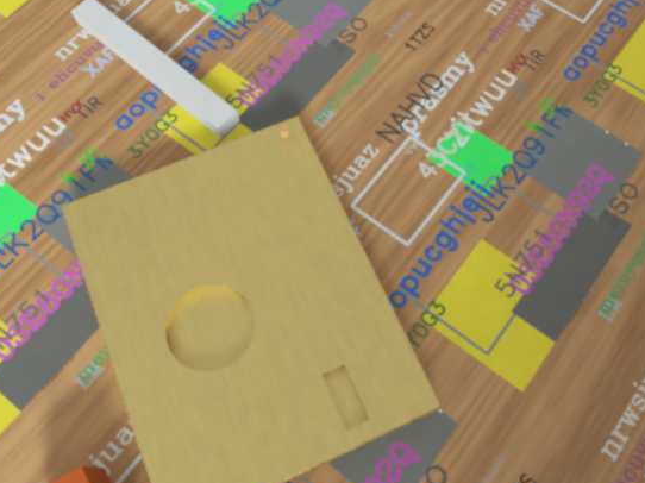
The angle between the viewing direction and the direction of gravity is 22 degrees.
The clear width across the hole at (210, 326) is 3.9 cm.
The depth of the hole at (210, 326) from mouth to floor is 0.6 cm.
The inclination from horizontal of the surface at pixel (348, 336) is 0 degrees.
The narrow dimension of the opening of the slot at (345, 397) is 1.0 cm.
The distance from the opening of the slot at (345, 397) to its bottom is 0.4 cm.
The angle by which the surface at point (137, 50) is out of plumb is 90 degrees.
